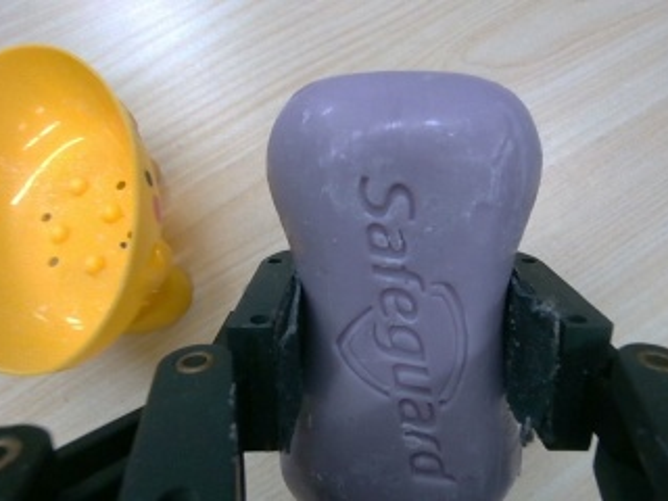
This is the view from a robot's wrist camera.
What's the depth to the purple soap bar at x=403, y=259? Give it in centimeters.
About 7.4 centimeters from the camera.
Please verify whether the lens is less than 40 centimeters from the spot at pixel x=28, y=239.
yes
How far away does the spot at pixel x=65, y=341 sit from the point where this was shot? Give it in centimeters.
About 15.6 centimeters.
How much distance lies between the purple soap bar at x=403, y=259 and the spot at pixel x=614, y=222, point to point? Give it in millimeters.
Approximately 156 millimeters.
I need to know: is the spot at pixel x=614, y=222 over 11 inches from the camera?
no
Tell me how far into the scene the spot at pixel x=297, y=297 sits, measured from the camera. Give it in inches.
The camera is 3.3 inches from the spot at pixel x=297, y=297.
